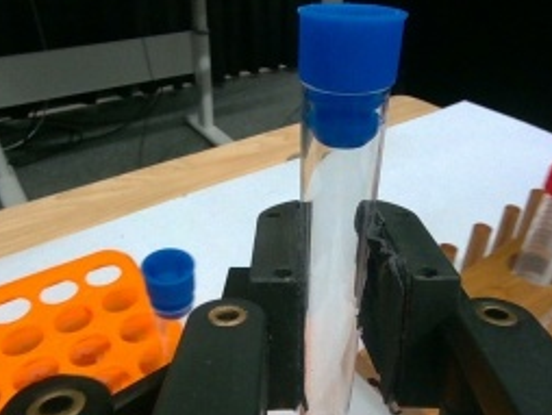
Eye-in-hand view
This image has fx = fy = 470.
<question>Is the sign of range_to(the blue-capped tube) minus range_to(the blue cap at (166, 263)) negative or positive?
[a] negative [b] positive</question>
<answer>a</answer>
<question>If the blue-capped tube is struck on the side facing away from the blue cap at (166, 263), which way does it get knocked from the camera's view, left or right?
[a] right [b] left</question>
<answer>b</answer>
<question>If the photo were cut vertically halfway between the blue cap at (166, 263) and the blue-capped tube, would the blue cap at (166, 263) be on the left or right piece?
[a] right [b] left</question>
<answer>b</answer>
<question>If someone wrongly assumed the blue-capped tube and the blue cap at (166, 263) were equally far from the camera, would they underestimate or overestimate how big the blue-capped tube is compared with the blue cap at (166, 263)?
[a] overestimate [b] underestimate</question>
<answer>a</answer>
